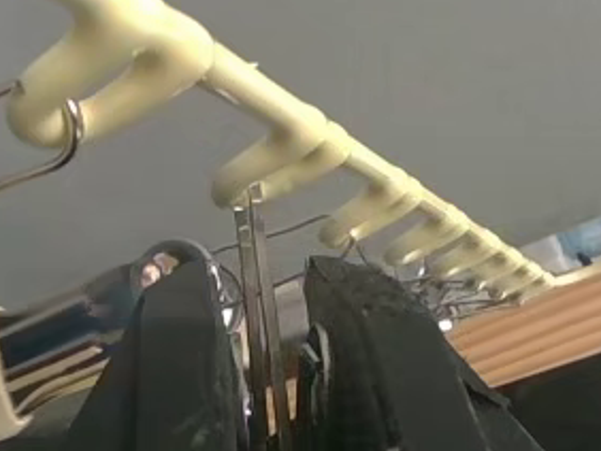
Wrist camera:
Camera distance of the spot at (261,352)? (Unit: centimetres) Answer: 9.0cm.
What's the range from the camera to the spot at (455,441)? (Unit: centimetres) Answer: 6.8cm.
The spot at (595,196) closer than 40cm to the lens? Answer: No.
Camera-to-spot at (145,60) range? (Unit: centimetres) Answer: 8.6cm.
